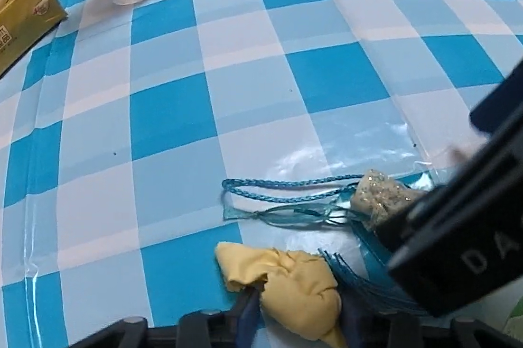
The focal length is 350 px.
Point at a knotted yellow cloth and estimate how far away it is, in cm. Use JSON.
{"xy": [300, 295], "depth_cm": 14.4}
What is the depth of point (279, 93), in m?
0.220
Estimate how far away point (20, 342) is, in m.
0.154
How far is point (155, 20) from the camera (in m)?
0.250
